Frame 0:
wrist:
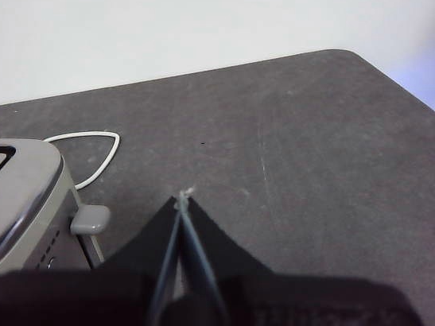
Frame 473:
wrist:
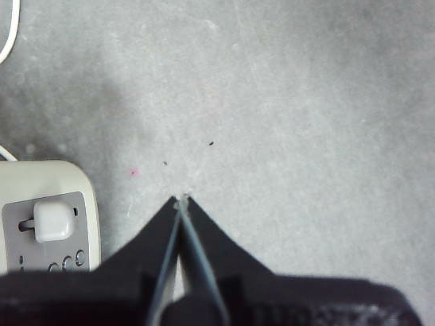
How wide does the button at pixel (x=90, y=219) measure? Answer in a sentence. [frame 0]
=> The width across the button at pixel (x=90, y=219) works out to 3.1 centimeters.
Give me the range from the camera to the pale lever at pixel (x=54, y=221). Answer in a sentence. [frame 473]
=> From the lens, the pale lever at pixel (x=54, y=221) is about 25.4 centimeters away.
